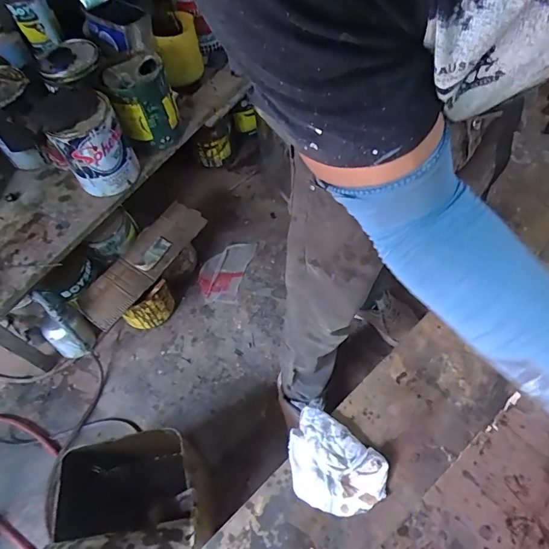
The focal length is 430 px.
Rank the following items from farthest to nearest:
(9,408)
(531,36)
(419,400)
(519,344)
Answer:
(9,408)
(419,400)
(519,344)
(531,36)

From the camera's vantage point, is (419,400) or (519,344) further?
(419,400)

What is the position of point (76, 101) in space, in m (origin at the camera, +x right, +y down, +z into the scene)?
(-0.474, -0.416, 1.024)

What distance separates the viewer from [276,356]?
48.39 inches

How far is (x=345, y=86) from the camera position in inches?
9.08

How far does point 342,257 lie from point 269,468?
70.7cm

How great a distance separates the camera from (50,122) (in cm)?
97.2

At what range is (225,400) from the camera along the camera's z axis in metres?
1.174

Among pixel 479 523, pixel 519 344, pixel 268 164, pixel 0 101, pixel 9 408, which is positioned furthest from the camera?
pixel 268 164

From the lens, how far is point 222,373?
4.000 ft

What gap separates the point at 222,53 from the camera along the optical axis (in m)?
1.422

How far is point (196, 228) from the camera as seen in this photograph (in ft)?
4.129

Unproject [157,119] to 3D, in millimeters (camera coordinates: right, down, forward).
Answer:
(-311, -412, 1133)

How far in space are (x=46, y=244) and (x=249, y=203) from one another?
0.694 metres

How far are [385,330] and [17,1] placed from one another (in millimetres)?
1410

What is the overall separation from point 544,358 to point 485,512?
483mm

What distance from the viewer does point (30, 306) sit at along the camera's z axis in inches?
53.62

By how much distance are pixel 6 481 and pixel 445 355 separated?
3.666ft

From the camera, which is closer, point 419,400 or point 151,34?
point 419,400

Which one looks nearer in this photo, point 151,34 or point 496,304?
point 496,304

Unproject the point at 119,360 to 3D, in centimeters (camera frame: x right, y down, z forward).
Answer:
(-46.0, 25.4, 126.3)

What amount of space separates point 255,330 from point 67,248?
55.9 cm

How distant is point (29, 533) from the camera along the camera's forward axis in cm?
106.3
